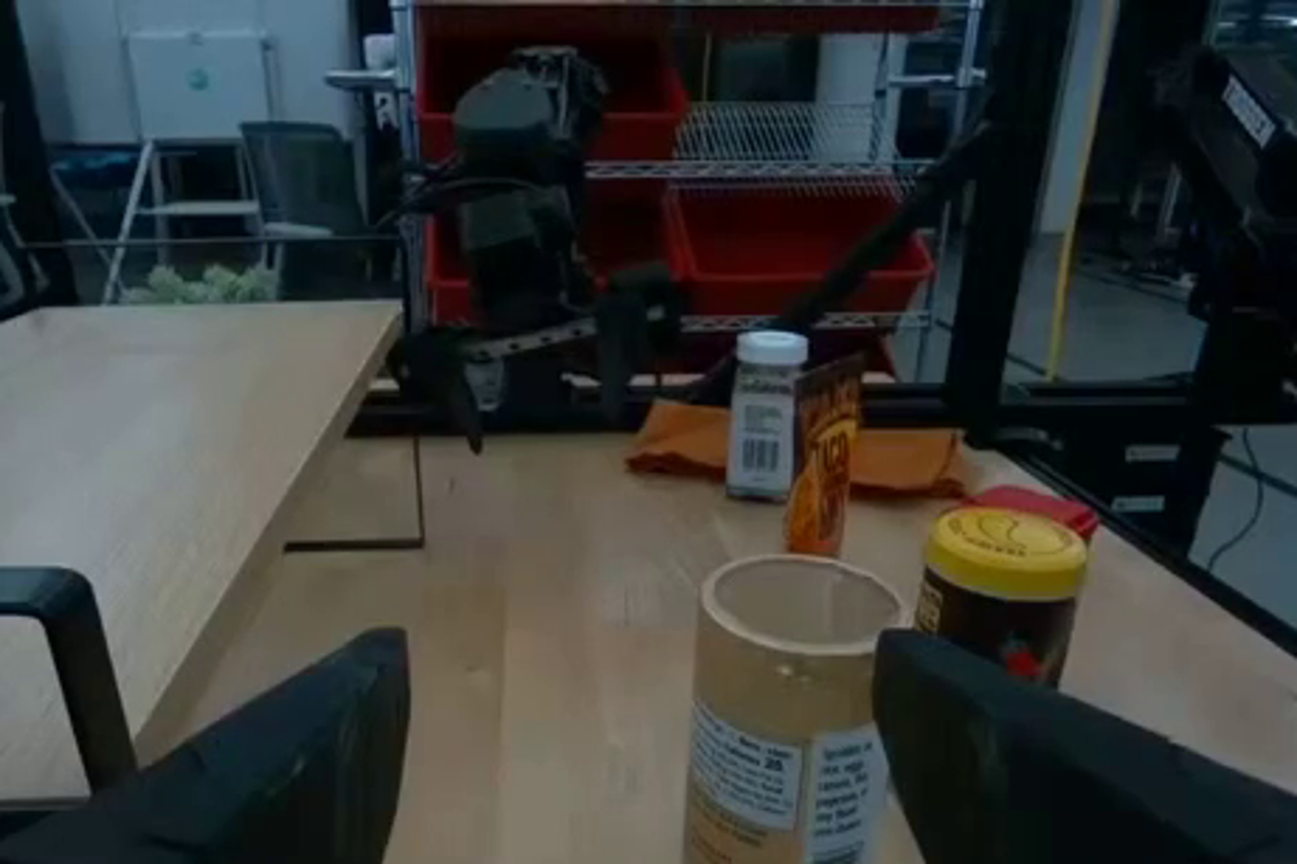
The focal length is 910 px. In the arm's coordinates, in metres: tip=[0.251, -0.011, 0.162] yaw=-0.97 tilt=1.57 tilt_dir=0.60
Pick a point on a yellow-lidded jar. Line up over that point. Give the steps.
Yellow-lidded jar: at (1002, 558)
Going straight down, the gripper lands: below the picture
Error right in the picture ≈ 0.130 m
Error up in the picture ≈ 0.172 m
Picture right, in the arm's axes = (cos(yaw), sin(yaw)) = (cos(-0.97), sin(-0.97)) = (0.565, -0.825)
Picture up, in the arm's axes = (-sin(yaw), cos(yaw)) = (0.825, 0.565)
Move = error right × picture right + error up × picture up = 0.130 × (0.565, -0.825) + 0.172 × (0.825, 0.565) = (0.215, -0.010) m
Target = tip + move = (0.251, -0.011) + (0.215, -0.010) = (0.466, -0.021) m
Distance to move = √(0.215² + (-0.010)²) = 0.215 m
Already lined up (within 0.02 m)? 0.215 ≥ 0.02, so no
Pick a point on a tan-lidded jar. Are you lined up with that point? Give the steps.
Tan-lidded jar: at (797, 614)
Going straight down, the gripper lands: below the picture
Error right in the picture ≈ 0.060 m
Error up in the picture ≈ 0.153 m
Picture right, in the arm's axes = (cos(yaw), sin(yaw)) = (cos(-0.97), sin(-0.97)) = (0.565, -0.825)
Picture up, in the arm's axes = (-sin(yaw), cos(yaw)) = (0.825, 0.565)
Move = error right × picture right + error up × picture up = 0.060 × (0.565, -0.825) + 0.153 × (0.825, 0.565) = (0.160, 0.037) m
Target = tip + move = (0.251, -0.011) + (0.160, 0.037) = (0.411, 0.026) m
Distance to move = √(0.160² + 0.037²) = 0.164 m
Lined up (within 0.02 m)? 0.164 ≥ 0.02, so no
